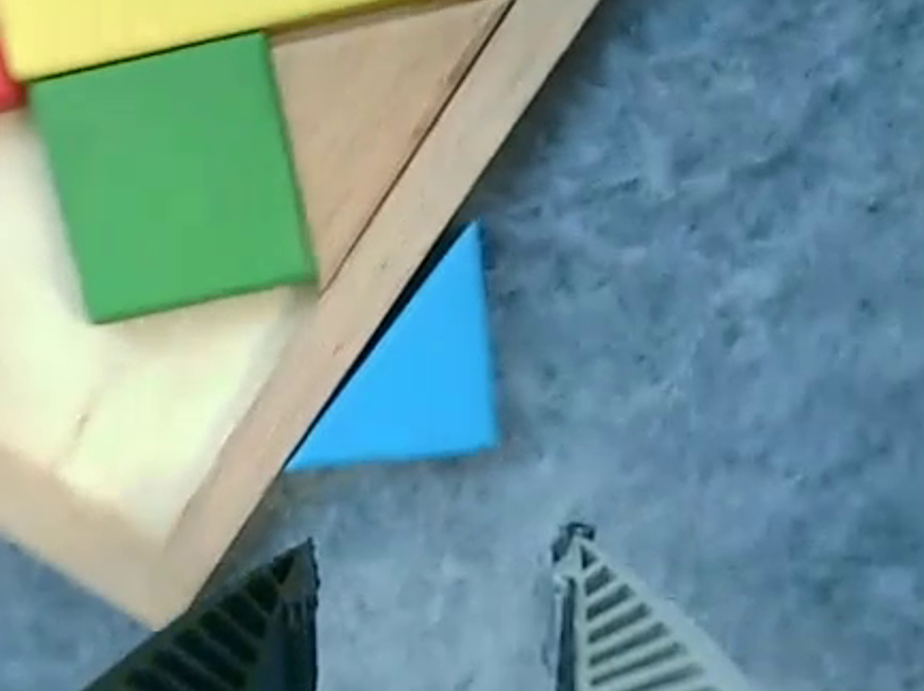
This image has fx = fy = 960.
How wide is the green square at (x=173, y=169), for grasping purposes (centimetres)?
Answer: 4 centimetres
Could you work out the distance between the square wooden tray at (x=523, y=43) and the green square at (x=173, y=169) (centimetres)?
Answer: 5 centimetres
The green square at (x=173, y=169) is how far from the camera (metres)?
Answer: 0.15 metres
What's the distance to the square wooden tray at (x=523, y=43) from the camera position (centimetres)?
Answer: 14 centimetres
